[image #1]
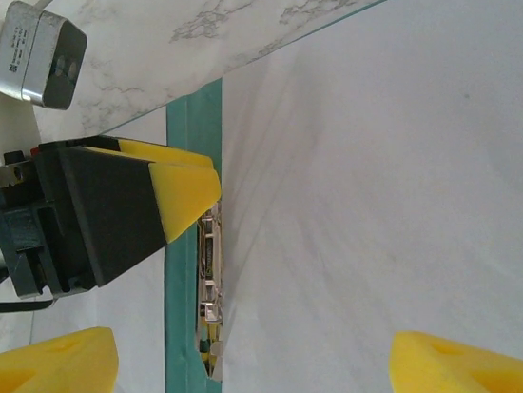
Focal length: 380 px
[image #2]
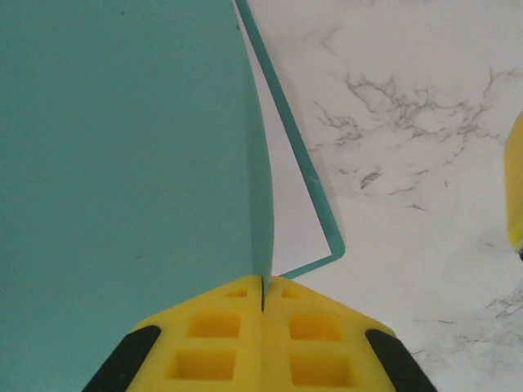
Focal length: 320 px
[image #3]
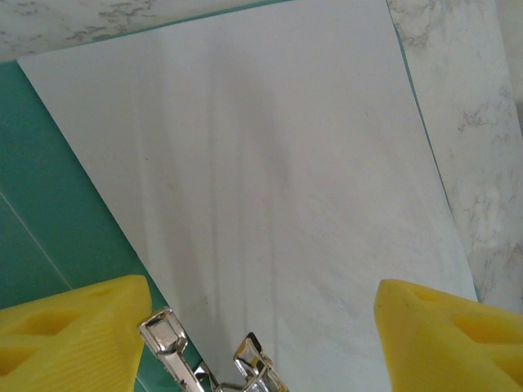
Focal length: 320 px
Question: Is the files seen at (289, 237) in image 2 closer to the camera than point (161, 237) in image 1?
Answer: No

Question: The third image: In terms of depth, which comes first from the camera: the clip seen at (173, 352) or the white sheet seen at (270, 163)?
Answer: The clip

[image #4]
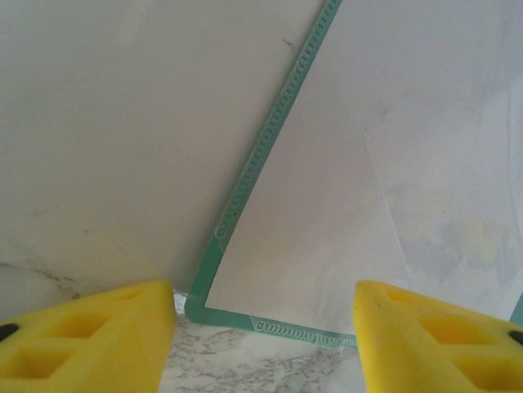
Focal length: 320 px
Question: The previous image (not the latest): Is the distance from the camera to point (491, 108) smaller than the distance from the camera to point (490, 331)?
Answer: No

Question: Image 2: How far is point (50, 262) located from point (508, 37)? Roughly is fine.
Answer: 30 cm

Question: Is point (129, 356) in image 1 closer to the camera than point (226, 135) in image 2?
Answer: No

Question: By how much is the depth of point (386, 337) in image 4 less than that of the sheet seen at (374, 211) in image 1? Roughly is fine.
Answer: 12 cm

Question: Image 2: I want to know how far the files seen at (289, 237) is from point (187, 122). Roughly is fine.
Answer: 9 cm

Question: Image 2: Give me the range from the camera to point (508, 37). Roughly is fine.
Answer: 20 cm

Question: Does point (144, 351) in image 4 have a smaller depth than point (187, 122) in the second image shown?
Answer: Yes

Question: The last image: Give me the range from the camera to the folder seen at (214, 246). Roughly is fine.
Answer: 9 cm

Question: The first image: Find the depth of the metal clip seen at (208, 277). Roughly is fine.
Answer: 23 cm

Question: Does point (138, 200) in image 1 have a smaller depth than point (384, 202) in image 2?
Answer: Yes

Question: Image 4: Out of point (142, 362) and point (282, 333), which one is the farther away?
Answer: Point (282, 333)

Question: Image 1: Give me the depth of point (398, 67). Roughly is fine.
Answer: 19 cm

